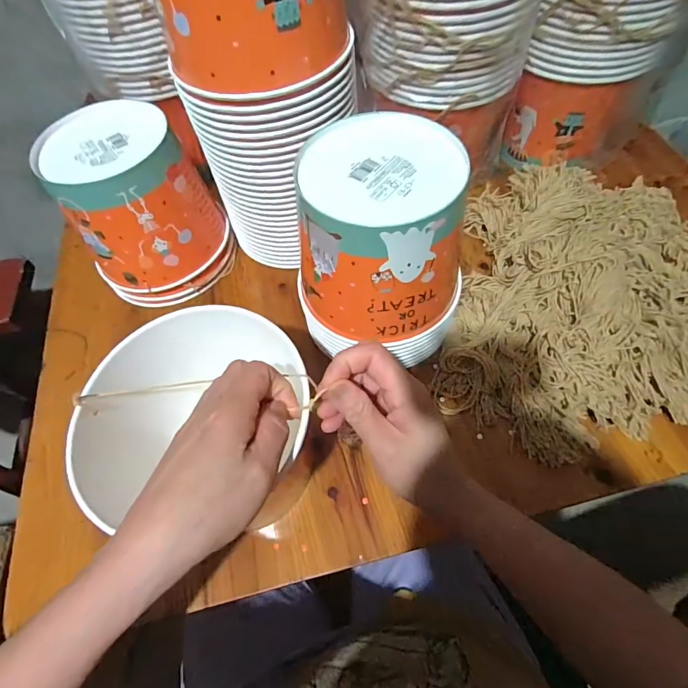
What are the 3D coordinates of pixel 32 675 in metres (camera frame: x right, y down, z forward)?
(-0.139, 0.148, 0.187)

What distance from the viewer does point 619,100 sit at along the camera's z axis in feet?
1.531

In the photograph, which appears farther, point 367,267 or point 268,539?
point 268,539

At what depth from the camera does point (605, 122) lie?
0.488 m

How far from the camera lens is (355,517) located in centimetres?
36.7

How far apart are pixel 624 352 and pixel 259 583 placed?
0.371m

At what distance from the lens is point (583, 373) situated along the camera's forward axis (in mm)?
358

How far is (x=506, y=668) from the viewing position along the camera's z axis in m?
0.376

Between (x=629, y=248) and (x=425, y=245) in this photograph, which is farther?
(x=629, y=248)

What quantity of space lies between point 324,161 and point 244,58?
9.4 centimetres

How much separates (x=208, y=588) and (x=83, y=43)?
21.52 inches

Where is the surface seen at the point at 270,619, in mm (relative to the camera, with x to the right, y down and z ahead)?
(-87, 326, 493)

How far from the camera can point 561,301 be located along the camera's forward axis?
403 mm

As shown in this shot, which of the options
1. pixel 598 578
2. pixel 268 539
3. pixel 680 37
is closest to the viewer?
pixel 598 578

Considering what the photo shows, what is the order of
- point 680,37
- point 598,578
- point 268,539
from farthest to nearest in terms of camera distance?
1. point 680,37
2. point 268,539
3. point 598,578

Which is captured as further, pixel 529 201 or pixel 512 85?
pixel 529 201

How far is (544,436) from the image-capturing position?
1.208ft

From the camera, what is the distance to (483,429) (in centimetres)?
39.0

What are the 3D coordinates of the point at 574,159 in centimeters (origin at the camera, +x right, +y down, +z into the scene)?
(29.9, -23.8, 52.9)

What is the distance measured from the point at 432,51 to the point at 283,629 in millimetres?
641

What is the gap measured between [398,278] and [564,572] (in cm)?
24.1

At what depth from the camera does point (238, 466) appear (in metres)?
0.216

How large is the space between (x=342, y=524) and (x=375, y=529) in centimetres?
2.9
